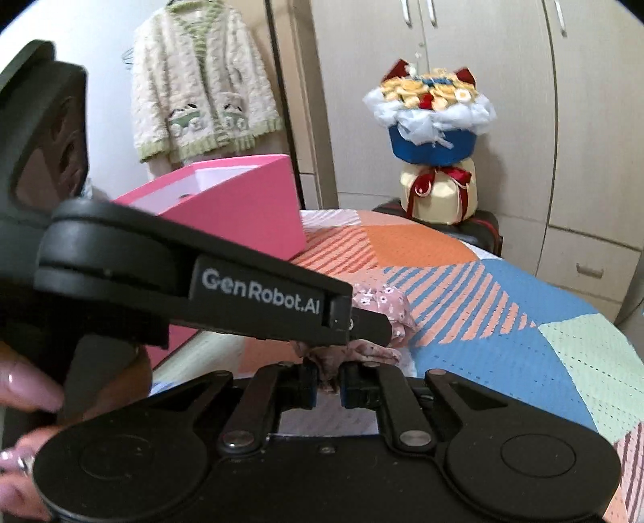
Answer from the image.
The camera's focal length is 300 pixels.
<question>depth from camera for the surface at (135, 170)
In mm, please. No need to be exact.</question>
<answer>1241 mm</answer>
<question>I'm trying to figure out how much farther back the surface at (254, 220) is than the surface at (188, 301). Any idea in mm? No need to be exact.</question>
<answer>216 mm</answer>
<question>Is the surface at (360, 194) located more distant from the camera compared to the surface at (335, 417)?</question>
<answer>Yes</answer>
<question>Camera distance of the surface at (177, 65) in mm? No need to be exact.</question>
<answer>715 mm</answer>
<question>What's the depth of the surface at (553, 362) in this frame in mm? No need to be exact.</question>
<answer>170 mm</answer>
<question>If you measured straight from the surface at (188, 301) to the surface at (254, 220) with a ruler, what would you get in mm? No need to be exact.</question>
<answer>228 mm</answer>
